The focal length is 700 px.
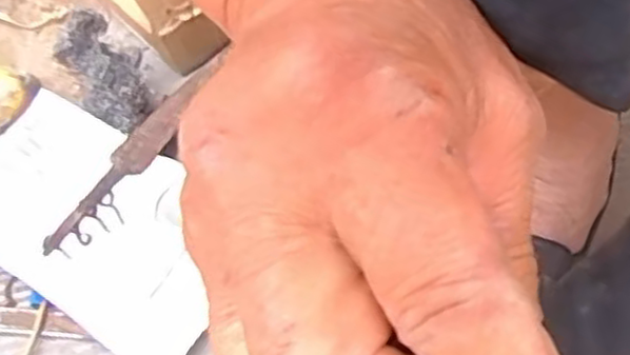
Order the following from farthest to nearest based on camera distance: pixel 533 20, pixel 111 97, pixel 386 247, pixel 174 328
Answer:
pixel 111 97 > pixel 174 328 > pixel 533 20 > pixel 386 247

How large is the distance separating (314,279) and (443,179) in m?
0.027

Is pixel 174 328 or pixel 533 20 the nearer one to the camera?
pixel 533 20

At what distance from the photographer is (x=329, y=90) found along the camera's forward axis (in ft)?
0.370

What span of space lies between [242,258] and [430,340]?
0.115 feet

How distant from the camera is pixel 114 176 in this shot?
48.8 centimetres

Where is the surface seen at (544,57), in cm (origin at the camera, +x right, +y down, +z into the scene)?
(5.0, -2.6, 15.1)

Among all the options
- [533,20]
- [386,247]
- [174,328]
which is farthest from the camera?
[174,328]

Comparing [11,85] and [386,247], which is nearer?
[386,247]

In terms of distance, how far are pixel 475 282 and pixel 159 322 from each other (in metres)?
0.355

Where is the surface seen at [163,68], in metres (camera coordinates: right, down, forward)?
(-0.117, -0.085, 0.601)

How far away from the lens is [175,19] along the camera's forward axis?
542 mm

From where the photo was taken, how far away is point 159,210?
0.481 m

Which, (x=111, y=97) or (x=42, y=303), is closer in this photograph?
(x=42, y=303)

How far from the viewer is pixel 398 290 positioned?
11.3 cm

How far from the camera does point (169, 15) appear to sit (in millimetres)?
538

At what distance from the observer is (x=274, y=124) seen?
0.385 ft

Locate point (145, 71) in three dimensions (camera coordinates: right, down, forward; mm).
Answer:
(-129, -81, 592)

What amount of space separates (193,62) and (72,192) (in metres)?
0.156

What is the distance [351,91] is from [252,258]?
1.29 inches

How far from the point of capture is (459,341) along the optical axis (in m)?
0.109

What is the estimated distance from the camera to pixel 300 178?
0.118 m
